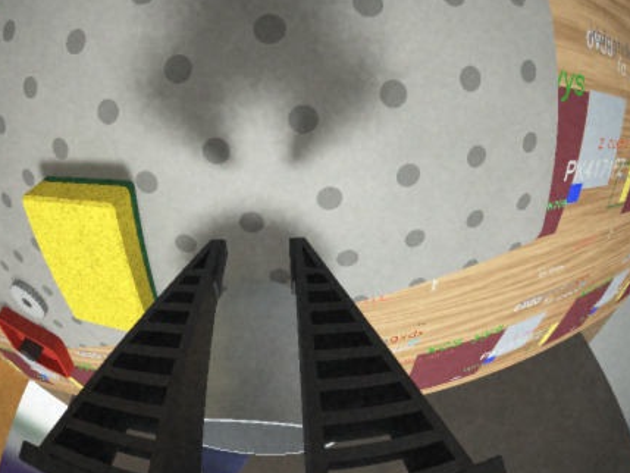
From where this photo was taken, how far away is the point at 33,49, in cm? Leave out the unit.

7.0

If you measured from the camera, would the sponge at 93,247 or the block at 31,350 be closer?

sponge

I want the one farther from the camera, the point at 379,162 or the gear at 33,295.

gear at 33,295

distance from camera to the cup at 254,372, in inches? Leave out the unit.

4.6

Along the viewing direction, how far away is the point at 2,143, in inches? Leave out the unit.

3.7

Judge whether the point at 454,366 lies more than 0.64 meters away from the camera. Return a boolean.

False

